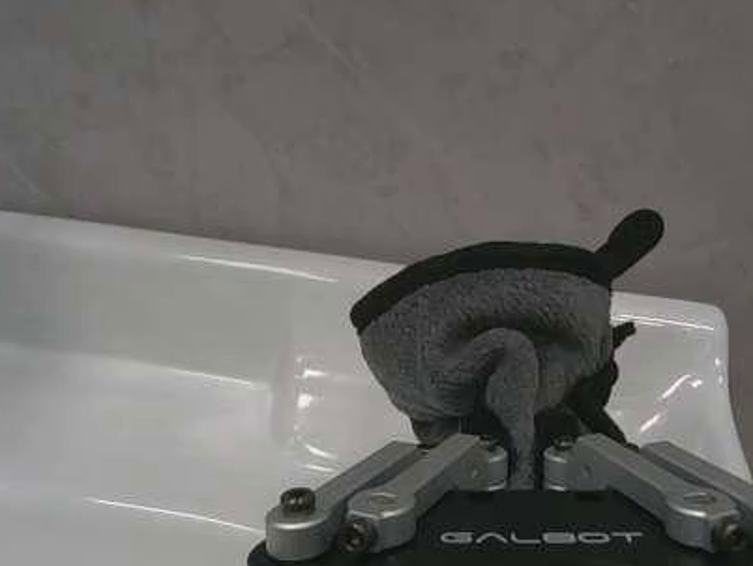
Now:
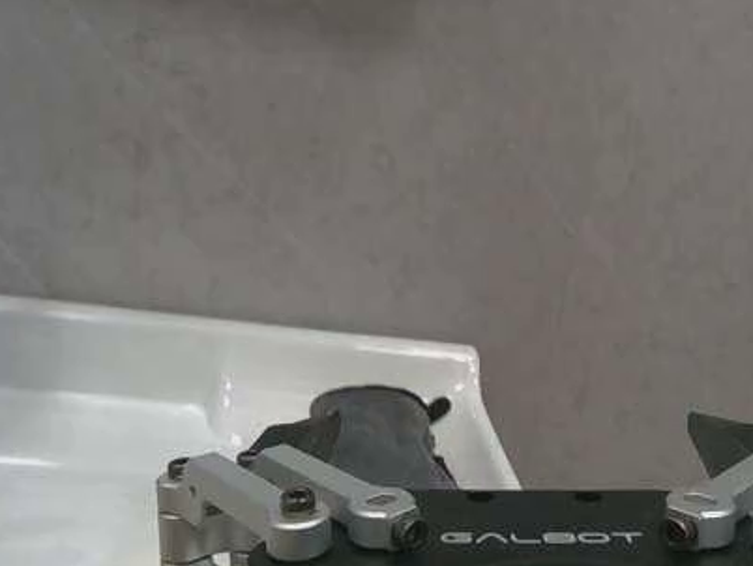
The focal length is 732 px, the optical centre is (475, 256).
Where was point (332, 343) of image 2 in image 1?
hidden
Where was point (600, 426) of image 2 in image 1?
out of view
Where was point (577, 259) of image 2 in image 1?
out of view
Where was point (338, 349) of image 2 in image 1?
hidden
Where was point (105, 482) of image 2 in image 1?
[91, 522]
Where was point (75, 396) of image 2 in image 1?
[97, 361]
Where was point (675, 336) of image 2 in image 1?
out of view
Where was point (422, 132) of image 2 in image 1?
out of view
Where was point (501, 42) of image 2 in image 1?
out of view
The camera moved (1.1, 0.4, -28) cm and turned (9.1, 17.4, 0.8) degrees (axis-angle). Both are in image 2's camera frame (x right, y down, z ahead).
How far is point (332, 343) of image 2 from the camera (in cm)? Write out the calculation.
Match in image 1: hidden, so can't triangulate
Depth ≈ 62.5 cm
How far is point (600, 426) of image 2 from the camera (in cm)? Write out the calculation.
Match in image 1: out of view, so can't triangulate
Depth ≈ 74.8 cm
